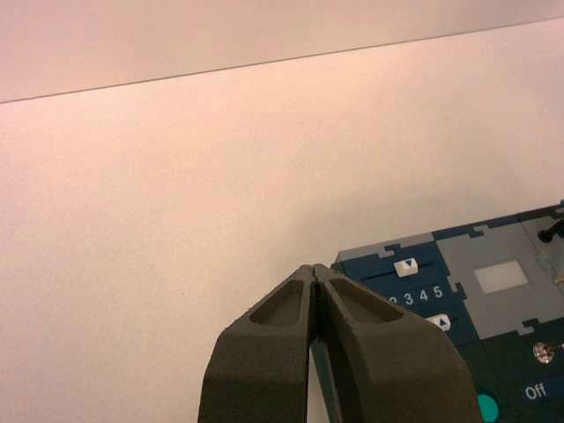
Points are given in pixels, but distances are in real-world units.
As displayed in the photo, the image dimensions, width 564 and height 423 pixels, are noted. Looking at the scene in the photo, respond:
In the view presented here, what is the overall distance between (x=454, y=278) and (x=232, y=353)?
331 millimetres

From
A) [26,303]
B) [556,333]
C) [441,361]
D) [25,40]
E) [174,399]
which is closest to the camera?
[441,361]

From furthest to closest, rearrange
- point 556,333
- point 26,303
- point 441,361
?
1. point 26,303
2. point 556,333
3. point 441,361

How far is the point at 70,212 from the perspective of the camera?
1.539 feet

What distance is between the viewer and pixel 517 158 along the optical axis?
1.757 feet

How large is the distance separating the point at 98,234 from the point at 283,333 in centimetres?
43.2

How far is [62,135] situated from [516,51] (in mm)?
736

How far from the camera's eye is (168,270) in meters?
0.438

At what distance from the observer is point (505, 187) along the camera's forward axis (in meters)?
0.511

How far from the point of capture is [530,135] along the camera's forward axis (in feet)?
1.827

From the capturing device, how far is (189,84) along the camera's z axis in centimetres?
58.2

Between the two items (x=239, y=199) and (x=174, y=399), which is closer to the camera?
(x=174, y=399)

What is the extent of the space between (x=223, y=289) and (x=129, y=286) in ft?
0.344

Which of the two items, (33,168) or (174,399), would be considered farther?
(33,168)

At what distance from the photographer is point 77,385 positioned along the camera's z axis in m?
0.376

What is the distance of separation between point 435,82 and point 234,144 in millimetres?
337

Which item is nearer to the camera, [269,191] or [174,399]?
[174,399]

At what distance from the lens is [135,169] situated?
503 mm

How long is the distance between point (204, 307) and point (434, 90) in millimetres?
472

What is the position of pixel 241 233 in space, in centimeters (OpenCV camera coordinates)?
(-4.9, 2.7, 46.3)

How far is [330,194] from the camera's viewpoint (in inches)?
19.52

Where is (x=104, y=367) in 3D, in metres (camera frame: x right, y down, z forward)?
(-0.180, 0.159, 0.385)

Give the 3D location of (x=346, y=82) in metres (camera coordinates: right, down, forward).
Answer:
(0.101, -0.202, 0.595)
